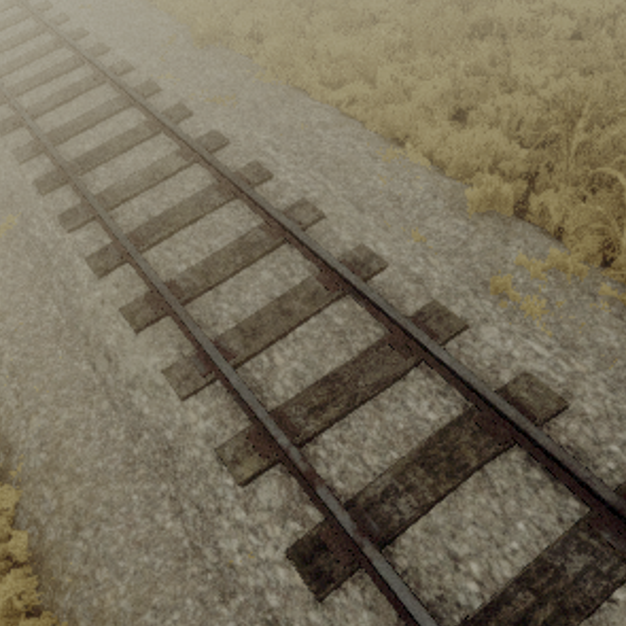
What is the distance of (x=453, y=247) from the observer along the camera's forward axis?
24.5ft

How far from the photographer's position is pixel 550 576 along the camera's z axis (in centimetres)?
523

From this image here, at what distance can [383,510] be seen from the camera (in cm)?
560

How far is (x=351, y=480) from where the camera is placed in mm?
5829

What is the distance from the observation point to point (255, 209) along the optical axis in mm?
7893

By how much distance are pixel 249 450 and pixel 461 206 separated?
3.70m

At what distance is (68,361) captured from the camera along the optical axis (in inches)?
279

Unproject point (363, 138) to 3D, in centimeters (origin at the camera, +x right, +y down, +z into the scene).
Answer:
(64, -231, 889)

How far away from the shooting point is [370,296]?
668 cm

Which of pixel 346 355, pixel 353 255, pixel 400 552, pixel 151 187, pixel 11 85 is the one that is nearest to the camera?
pixel 400 552

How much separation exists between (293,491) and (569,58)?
7.09 m

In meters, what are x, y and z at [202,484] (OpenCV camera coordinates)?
(-0.97, 1.41, 5.95)

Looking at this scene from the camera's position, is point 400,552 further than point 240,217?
No

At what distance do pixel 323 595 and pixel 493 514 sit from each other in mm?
1375

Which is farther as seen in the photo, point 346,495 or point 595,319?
point 595,319

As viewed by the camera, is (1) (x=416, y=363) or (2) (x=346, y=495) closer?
(2) (x=346, y=495)

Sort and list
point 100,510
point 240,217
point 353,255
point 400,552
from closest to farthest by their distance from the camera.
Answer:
point 400,552 → point 100,510 → point 353,255 → point 240,217

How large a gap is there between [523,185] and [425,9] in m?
5.03

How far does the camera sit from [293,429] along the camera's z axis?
6.08 meters

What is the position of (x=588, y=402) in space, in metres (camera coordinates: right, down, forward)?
(2.12, 0.64, 6.05)

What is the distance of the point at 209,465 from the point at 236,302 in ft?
5.91

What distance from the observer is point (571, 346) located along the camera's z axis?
6.56 meters

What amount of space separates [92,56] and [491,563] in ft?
31.1
